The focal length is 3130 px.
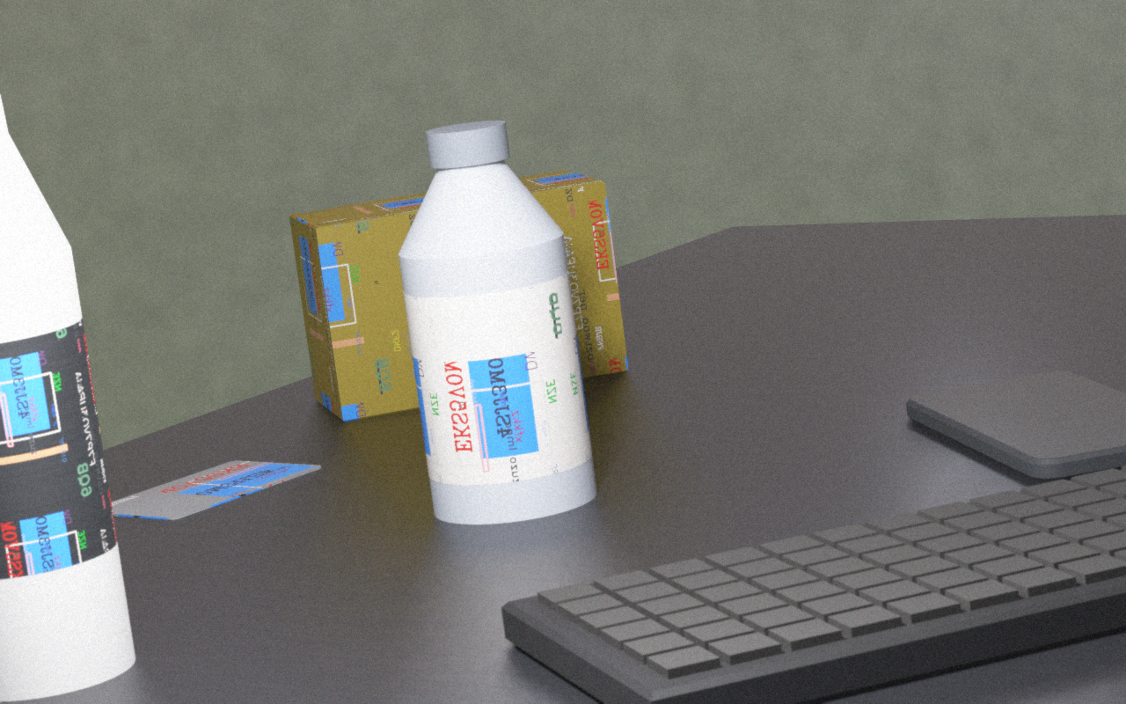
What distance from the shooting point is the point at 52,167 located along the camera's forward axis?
4.506m

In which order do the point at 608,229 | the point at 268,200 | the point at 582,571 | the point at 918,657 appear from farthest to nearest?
the point at 268,200 > the point at 608,229 > the point at 582,571 > the point at 918,657

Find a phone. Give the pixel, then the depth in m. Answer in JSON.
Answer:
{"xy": [1033, 422], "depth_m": 1.173}

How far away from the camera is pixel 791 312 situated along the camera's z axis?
1.521 metres

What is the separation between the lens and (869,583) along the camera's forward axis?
943mm

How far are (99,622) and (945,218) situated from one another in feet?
11.018

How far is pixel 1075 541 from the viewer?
96.5 cm

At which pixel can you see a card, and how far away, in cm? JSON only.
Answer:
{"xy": [207, 489], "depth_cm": 128.1}

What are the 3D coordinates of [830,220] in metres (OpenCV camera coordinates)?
(0.369, -0.181, 4.316)

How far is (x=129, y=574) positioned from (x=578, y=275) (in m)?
0.328

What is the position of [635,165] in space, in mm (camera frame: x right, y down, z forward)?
(101, -260, 4350)

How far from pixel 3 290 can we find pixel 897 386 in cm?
46.0

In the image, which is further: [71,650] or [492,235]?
[492,235]

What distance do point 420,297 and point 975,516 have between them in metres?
0.247

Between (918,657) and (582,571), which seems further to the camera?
(582,571)

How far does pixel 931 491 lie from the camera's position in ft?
3.678

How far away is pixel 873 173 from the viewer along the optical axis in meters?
4.293

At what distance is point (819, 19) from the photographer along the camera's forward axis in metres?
4.265

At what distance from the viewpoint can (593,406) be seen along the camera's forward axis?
1.355 metres
